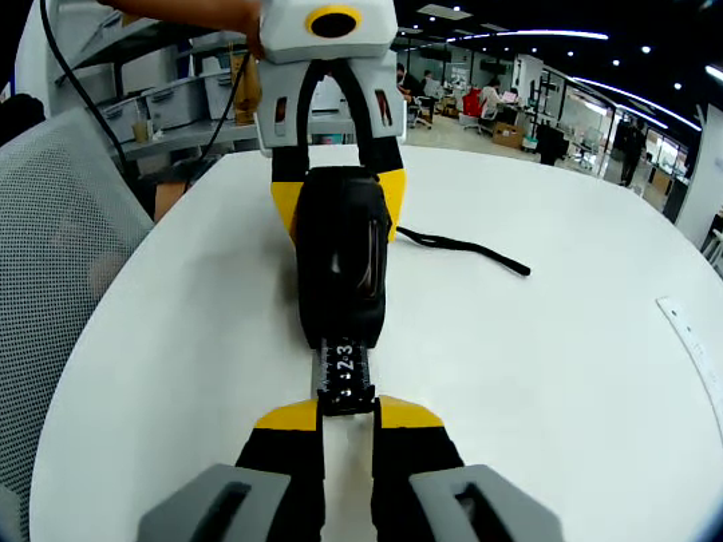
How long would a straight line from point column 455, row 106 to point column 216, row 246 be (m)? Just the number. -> 5.735
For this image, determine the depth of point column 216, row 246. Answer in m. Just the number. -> 0.232
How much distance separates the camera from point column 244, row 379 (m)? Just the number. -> 0.139
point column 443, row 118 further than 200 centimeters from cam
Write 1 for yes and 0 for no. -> 1
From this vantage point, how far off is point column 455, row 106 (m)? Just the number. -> 4.597
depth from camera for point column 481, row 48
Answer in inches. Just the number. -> 165.4
